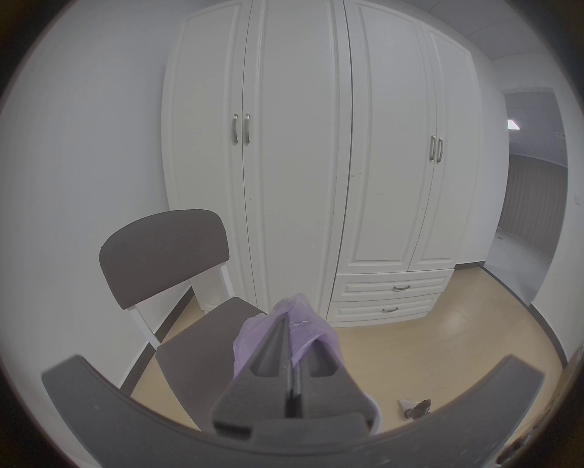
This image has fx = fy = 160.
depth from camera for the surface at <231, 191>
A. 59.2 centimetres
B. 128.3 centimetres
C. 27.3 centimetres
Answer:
A. 59.2 centimetres
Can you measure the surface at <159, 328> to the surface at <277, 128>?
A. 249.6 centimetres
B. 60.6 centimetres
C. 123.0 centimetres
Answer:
C. 123.0 centimetres
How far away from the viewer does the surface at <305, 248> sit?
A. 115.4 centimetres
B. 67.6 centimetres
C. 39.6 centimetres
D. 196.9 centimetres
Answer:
B. 67.6 centimetres
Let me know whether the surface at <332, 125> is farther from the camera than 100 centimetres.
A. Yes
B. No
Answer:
B. No
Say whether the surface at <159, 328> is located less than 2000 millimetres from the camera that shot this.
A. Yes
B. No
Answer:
A. Yes
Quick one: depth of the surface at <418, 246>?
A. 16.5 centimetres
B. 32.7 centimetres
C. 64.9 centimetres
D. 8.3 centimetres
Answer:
C. 64.9 centimetres
